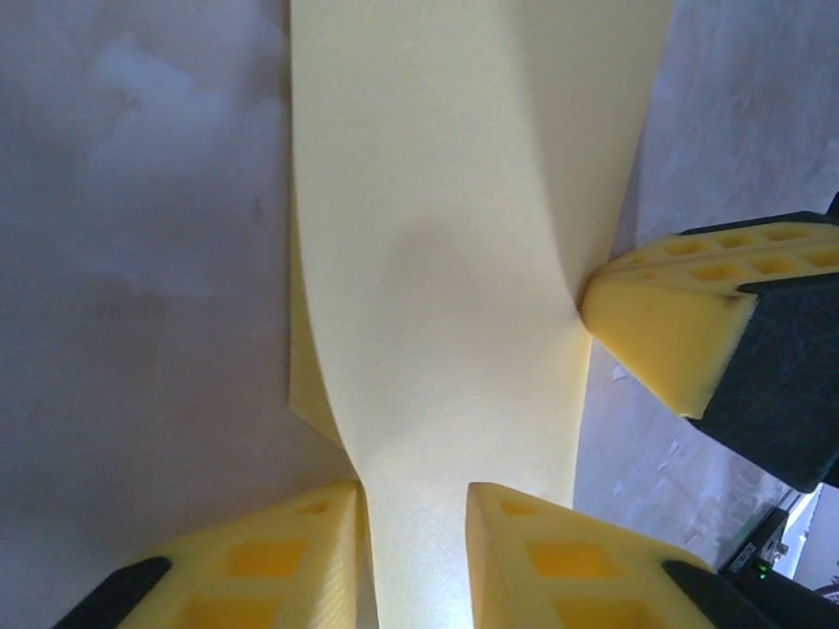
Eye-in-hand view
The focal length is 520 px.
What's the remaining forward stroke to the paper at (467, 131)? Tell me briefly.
About 3.6 centimeters, forward only.

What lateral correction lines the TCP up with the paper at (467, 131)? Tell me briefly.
1.0 centimeters to the right, approximately.

